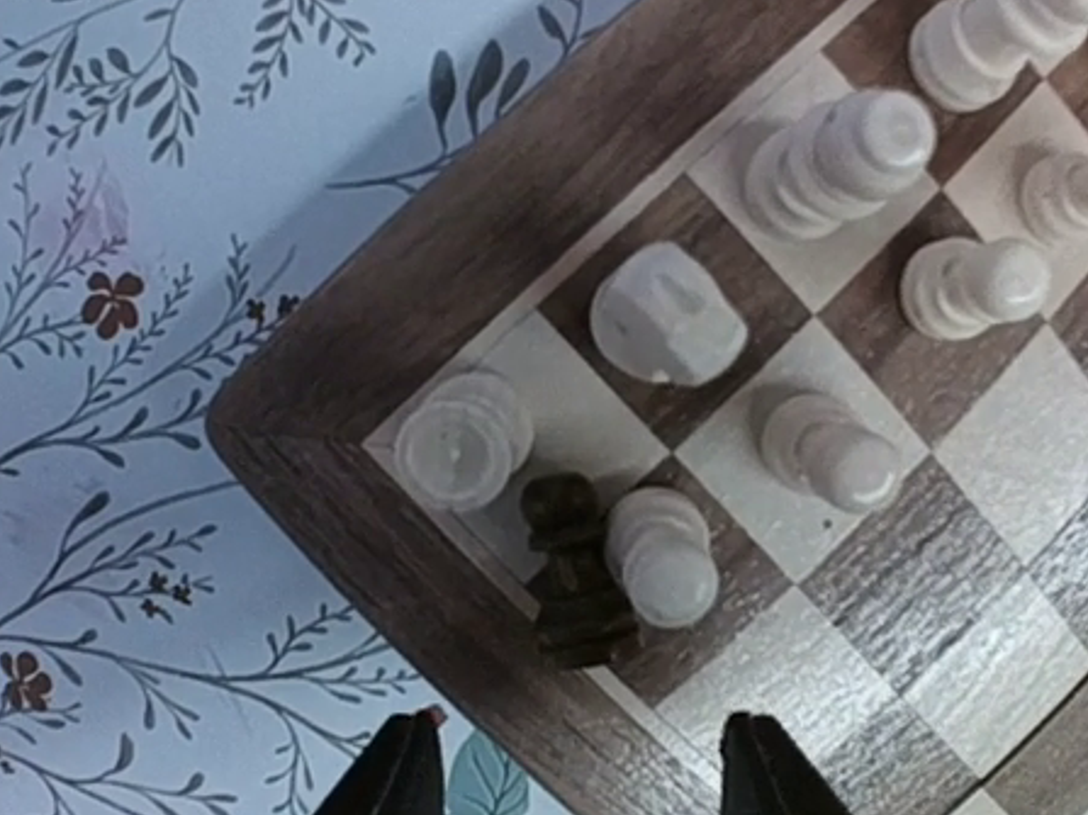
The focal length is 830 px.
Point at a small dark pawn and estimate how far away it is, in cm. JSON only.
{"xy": [582, 624], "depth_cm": 11.2}
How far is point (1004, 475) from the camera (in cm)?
12.5
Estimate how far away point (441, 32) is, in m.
0.15
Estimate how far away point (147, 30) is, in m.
0.15
